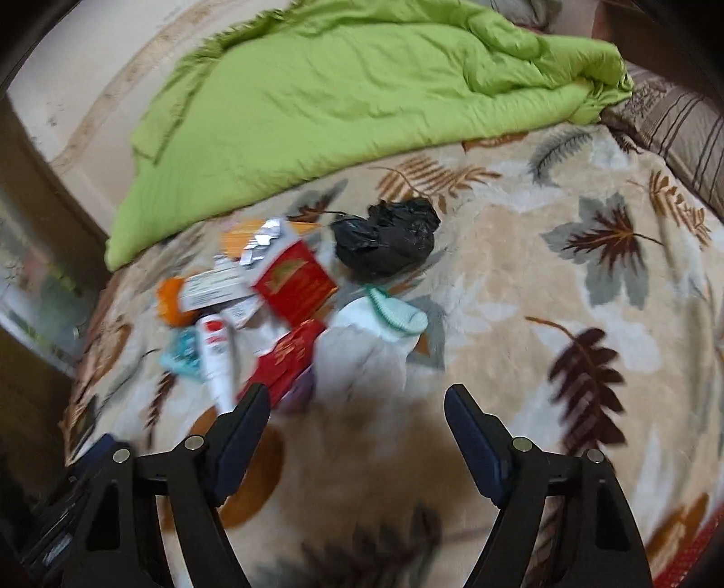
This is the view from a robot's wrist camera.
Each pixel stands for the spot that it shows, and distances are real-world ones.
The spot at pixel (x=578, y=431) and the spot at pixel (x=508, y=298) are 0.108 meters apart.
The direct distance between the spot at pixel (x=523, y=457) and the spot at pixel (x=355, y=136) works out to 0.438 meters.
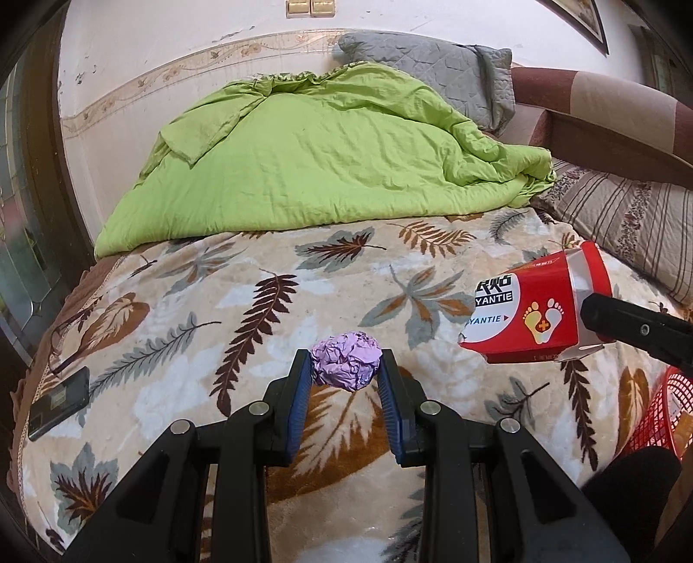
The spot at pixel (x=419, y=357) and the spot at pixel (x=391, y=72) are 0.798 meters apart.
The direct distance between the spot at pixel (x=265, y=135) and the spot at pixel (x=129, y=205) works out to 0.388 meters.
